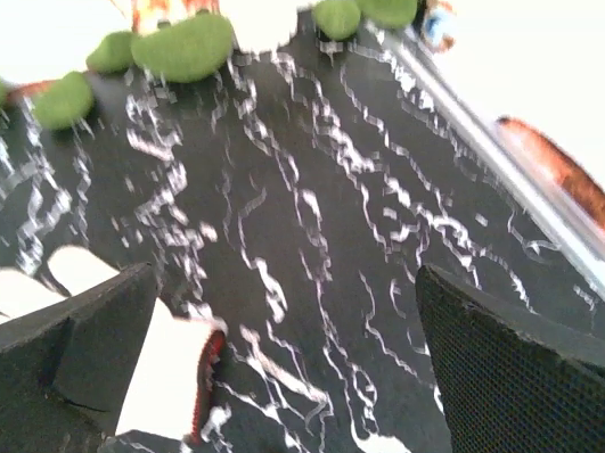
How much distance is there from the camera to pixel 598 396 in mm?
63

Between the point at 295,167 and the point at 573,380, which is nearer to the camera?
the point at 573,380

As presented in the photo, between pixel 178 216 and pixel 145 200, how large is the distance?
39 mm

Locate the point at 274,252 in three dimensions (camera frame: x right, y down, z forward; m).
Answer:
(-0.022, 0.020, 0.350)

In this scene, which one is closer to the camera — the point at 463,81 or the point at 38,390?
the point at 38,390

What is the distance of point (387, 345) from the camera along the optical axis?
0.30 meters

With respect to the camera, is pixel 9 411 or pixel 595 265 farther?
pixel 595 265

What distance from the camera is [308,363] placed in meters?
0.30

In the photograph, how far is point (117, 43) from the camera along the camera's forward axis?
0.51 m

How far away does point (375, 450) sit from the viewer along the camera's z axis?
0.874 feet

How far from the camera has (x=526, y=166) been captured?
0.42 m

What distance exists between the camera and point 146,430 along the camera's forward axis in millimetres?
278

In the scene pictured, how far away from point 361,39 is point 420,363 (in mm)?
364

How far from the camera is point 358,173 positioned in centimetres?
38.7

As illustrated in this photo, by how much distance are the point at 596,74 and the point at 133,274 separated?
359 millimetres

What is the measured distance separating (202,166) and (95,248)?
0.12m

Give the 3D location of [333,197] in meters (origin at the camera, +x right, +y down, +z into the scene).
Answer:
(0.026, -0.024, 0.375)

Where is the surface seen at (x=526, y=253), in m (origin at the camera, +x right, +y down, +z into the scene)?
(0.165, 0.020, 0.330)

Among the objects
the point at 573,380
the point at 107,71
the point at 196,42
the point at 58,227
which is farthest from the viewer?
the point at 107,71

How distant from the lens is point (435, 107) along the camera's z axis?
0.42m

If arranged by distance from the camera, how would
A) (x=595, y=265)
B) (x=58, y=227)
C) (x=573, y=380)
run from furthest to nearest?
(x=58, y=227)
(x=595, y=265)
(x=573, y=380)

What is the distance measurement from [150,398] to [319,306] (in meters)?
0.13

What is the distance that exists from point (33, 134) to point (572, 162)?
52.2 centimetres
